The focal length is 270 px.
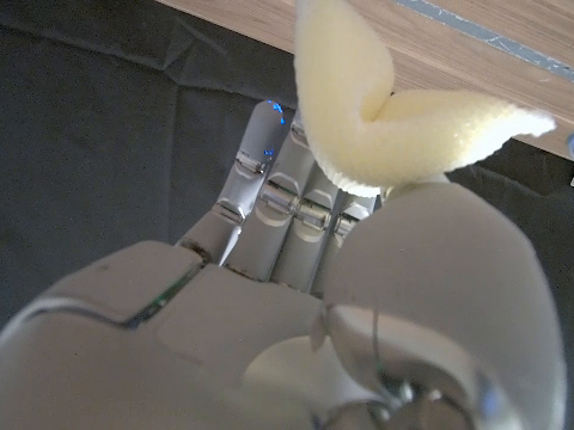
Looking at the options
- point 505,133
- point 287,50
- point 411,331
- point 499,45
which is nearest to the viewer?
point 411,331

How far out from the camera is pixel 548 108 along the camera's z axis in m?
0.33

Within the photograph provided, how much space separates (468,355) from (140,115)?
561 mm

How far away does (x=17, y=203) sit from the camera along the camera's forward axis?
52.9 centimetres

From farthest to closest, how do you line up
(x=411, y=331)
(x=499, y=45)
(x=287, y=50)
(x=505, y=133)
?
(x=287, y=50) → (x=499, y=45) → (x=505, y=133) → (x=411, y=331)

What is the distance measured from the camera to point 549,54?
0.755ft

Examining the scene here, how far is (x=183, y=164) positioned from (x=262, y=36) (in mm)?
244

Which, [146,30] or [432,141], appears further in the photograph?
[146,30]

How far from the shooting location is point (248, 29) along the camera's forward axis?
16.75 inches

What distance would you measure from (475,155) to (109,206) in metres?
0.60

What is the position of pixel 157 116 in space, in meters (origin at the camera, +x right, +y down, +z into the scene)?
(-0.225, -0.159, 0.490)

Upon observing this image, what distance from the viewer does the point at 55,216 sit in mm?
536

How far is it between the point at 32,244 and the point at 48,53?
0.33 m

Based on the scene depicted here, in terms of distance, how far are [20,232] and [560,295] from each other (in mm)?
1143

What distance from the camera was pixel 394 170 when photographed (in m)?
0.07

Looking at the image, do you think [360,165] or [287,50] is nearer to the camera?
[360,165]

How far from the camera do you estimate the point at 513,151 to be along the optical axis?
0.50 meters

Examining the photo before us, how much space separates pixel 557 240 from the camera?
536 millimetres

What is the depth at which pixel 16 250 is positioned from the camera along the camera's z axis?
554 millimetres

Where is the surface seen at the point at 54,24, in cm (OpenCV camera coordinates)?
(-36.5, -27.8, 45.8)

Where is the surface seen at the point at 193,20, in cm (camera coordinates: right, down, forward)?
(-14.9, -28.9, 45.1)

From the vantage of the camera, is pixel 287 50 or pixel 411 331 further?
pixel 287 50

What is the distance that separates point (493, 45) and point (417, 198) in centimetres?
29.1
